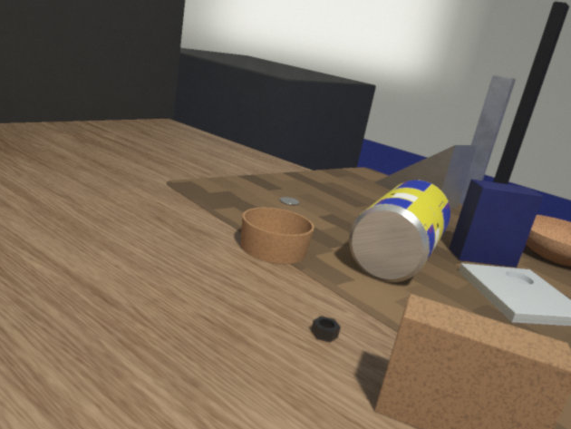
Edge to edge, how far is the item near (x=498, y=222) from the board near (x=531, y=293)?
About 2cm
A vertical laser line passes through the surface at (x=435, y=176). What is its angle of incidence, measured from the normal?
About 90 deg
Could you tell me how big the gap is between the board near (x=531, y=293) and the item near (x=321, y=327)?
About 16cm
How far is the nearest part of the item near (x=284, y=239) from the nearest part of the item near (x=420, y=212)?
About 3cm
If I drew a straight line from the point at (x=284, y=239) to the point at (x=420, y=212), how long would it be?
About 11cm
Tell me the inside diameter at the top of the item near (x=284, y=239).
About 6cm
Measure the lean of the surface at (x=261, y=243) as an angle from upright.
About 5 deg
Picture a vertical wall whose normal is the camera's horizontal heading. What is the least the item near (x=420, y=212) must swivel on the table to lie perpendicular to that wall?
About 22 deg
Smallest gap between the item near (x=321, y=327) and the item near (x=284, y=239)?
About 9cm
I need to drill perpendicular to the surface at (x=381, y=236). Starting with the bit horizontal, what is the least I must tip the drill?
About 0 deg
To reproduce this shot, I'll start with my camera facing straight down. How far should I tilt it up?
About 70 deg
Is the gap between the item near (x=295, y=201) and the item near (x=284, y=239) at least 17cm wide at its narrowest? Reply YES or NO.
NO
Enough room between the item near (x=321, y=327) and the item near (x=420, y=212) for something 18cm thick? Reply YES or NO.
NO
